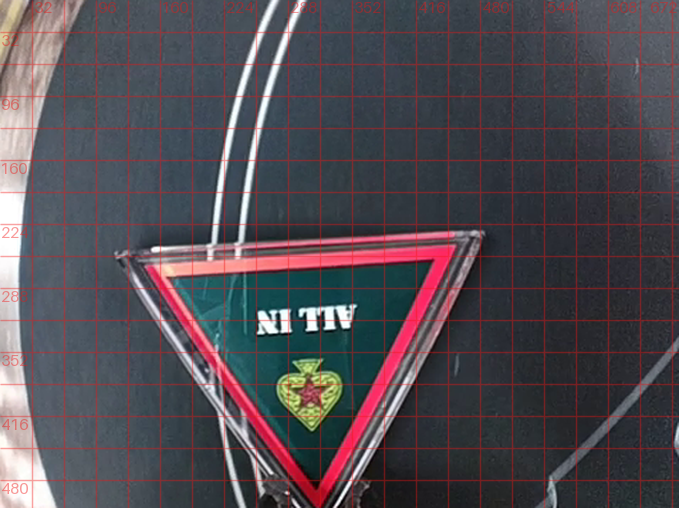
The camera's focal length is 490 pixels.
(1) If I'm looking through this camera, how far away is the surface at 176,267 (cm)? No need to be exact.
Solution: 9 cm.
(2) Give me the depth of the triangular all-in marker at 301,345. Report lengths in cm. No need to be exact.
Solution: 9 cm.
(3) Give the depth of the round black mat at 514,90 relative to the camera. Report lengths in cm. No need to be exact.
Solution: 10 cm.
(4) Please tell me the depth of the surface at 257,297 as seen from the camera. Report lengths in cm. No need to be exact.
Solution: 9 cm.
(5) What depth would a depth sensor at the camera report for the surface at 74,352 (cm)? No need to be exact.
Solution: 9 cm.
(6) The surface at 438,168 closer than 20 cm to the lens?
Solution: Yep.
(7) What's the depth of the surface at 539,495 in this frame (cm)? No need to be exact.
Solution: 10 cm.
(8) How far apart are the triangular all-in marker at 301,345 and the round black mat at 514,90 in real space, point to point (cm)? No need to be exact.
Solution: 7 cm.
